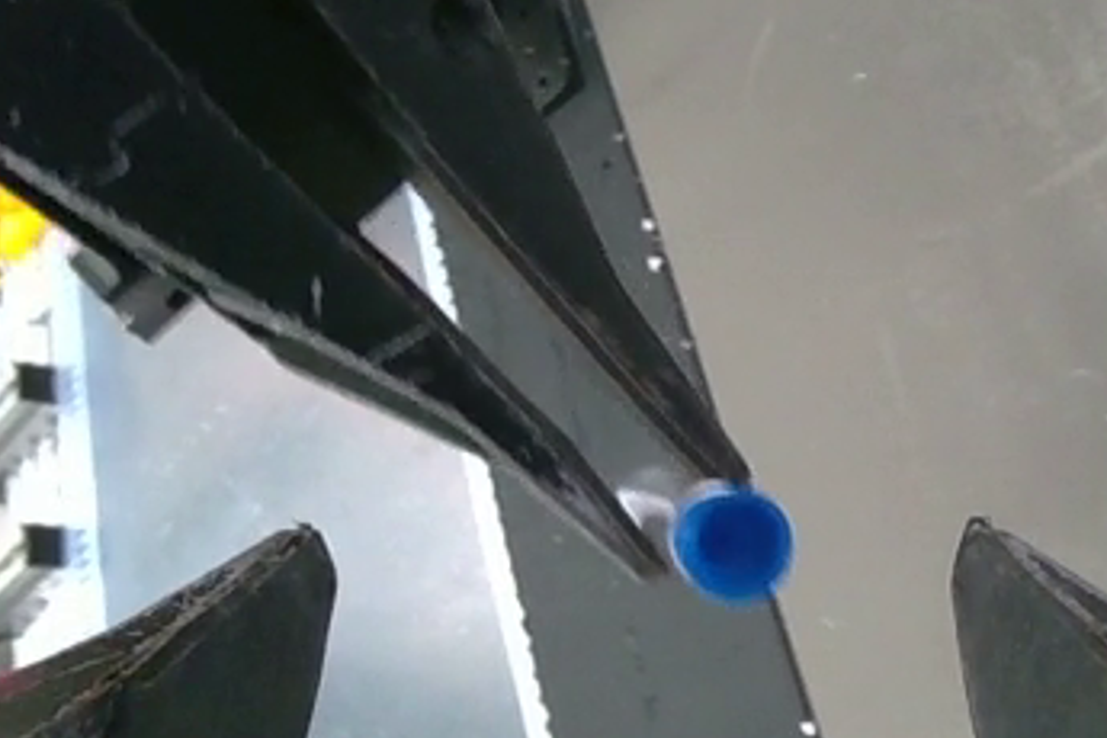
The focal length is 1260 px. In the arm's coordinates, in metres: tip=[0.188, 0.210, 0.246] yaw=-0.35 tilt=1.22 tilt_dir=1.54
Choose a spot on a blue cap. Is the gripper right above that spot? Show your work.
Blue cap: at (733, 537)
Going straight down, the gripper lands at: (653, 557)
Error right in the picture ≈ 0.010 m
Error up in the picture ≈ 0.002 m
Picture right, in the arm's axes = (cos(yaw), sin(yaw)) = (cos(-0.35), sin(-0.35)) = (0.939, -0.343)
Picture up, in the arm's axes = (-sin(yaw), cos(yaw)) = (0.343, 0.939)
Move = error right · picture right + error up · picture up = 0.010 · (0.939, -0.343) + 0.002 · (0.343, 0.939) = (0.010, -0.002) m
Goal = tip + move = (0.188, 0.210) + (0.010, -0.002) = (0.198, 0.208) m
Distance to move = √(0.010² + (-0.002)²) = 0.010 m
Lined up (within 0.02 m)? 0.010 < 0.02, so yes
